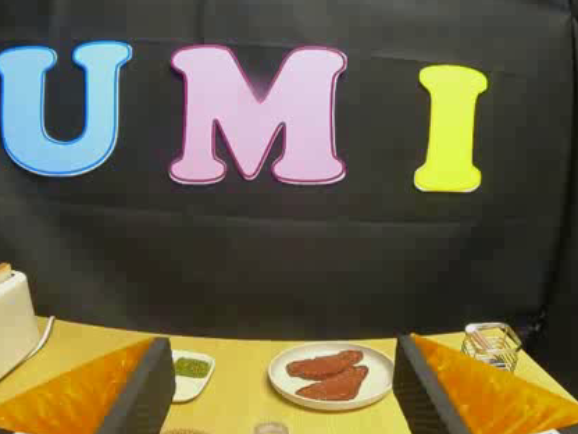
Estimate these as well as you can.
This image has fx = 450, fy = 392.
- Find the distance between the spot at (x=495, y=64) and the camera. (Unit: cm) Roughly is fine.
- Maybe 86 centimeters.
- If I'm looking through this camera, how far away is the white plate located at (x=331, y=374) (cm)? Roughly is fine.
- Around 63 centimeters.
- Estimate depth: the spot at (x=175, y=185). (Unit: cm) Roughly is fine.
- 86 centimeters or so.
